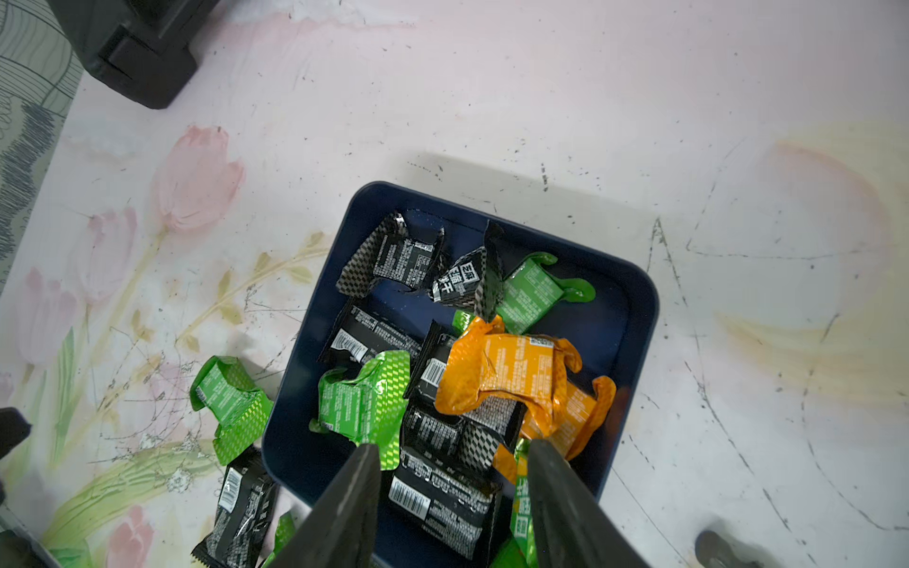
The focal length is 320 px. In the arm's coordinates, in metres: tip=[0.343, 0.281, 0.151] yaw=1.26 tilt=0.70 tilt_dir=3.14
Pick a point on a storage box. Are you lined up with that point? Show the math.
Storage box: pixel (610, 319)
Spot straight below the gripper: (493, 404)
Offset right in the image ≈ 0.073 m
Offset up in the image ≈ 0.048 m
Image right, in the arm's axes = (cos(yaw), sin(yaw)) = (cos(1.26), sin(1.26)) = (0.306, 0.952)
Image up, in the arm's axes = (-sin(yaw), cos(yaw)) = (-0.952, 0.306)
Move = offset right × image right + offset up × image up = 0.073 × (0.306, 0.952) + 0.048 × (-0.952, 0.306) = (-0.023, 0.084) m
New position = tip + move = (0.343, 0.281) + (-0.023, 0.084) = (0.320, 0.365) m
Length of the move = √((-0.023)² + 0.084²) = 0.087 m
Lined up (within 0.02 m)? 0.087 ≥ 0.02, so no
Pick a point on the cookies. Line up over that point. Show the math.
Cookies: pixel (512, 373)
Spot straight below the gripper: (493, 404)
Offset right in the image ≈ 0.012 m
Offset up in the image ≈ 0.018 m
Image right, in the arm's axes = (cos(yaw), sin(yaw)) = (cos(1.26), sin(1.26)) = (0.306, 0.952)
Image up, in the arm's axes = (-sin(yaw), cos(yaw)) = (-0.952, 0.306)
Move = offset right × image right + offset up × image up = 0.012 × (0.306, 0.952) + 0.018 × (-0.952, 0.306) = (-0.013, 0.017) m
New position = tip + move = (0.343, 0.281) + (-0.013, 0.017) = (0.330, 0.298) m
Length of the move = √((-0.013)² + 0.017²) = 0.021 m
Lined up to begin with (within 0.02 m)? 0.021 ≥ 0.02, so no
